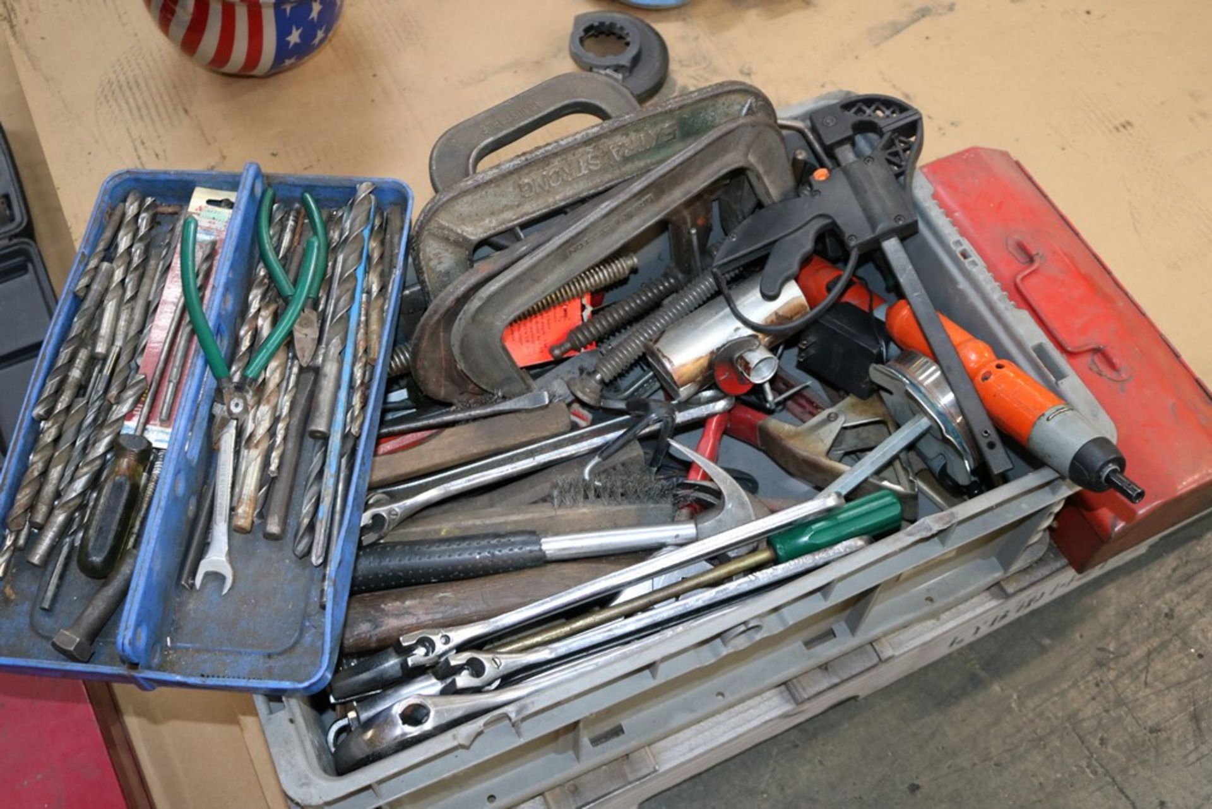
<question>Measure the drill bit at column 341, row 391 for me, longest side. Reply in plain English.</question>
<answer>The true length of the drill bit at column 341, row 391, not its pixel size, is 25.3 centimeters.</answer>
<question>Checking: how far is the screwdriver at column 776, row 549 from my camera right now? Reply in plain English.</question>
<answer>Along the camera's viewing axis, the screwdriver at column 776, row 549 is 114.7 centimeters out.</answer>
